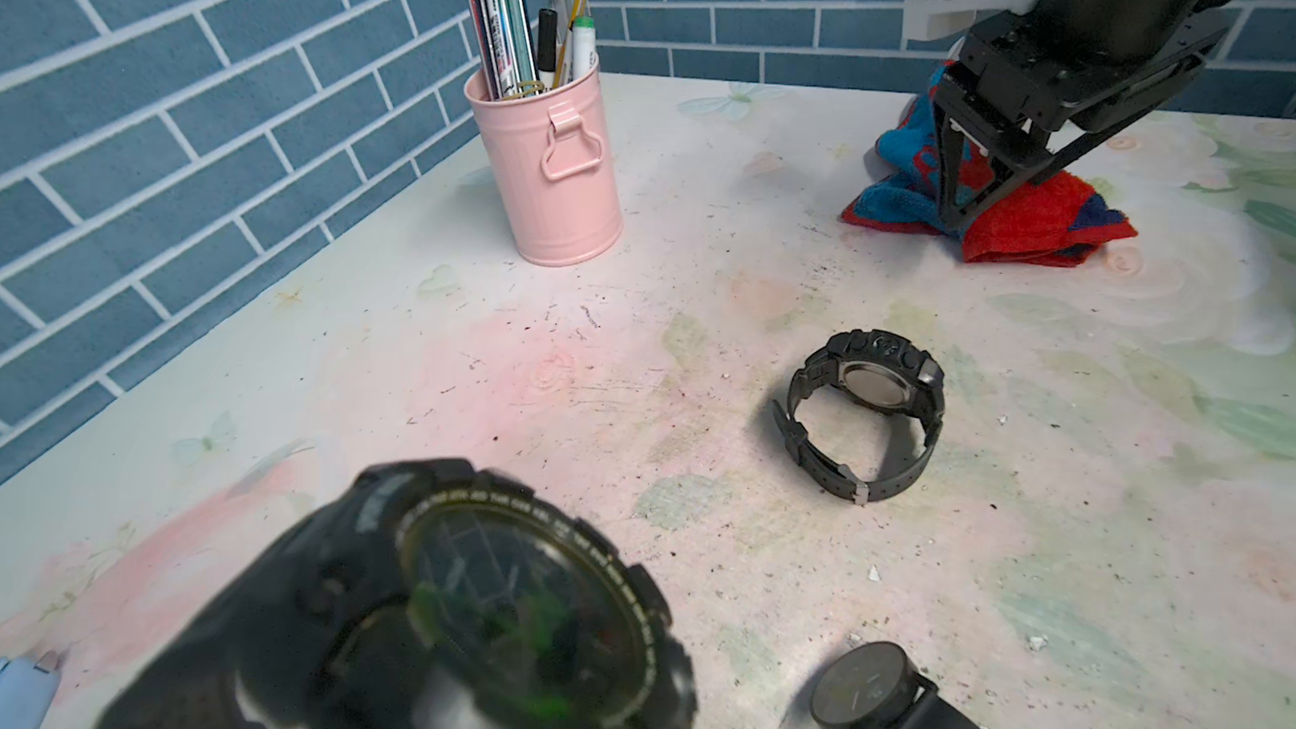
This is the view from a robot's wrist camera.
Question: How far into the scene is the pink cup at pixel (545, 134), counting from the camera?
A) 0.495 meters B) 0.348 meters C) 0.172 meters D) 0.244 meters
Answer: B)

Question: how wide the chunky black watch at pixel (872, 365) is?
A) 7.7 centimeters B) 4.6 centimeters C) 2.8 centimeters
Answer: A)

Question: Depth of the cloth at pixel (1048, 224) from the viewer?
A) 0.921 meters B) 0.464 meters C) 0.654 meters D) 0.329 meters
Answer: D)

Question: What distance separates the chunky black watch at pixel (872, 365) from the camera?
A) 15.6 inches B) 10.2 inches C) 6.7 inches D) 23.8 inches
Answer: B)

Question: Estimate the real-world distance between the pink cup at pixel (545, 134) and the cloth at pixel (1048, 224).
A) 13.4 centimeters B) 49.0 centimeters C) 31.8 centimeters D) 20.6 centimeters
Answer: C)

